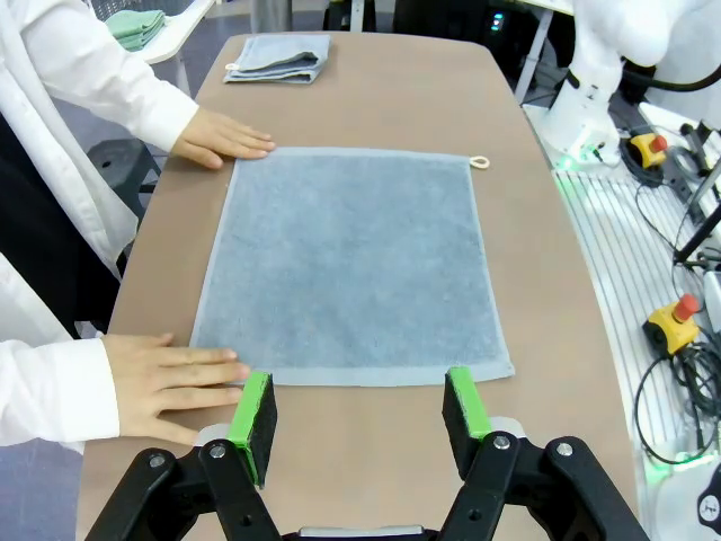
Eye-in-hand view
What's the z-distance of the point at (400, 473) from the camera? 35.1 centimeters.
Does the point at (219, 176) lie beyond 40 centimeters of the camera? Yes.
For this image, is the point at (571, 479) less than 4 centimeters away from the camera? No.
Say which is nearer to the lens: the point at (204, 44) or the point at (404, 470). The point at (404, 470).
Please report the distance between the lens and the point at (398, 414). 38.3 centimeters.
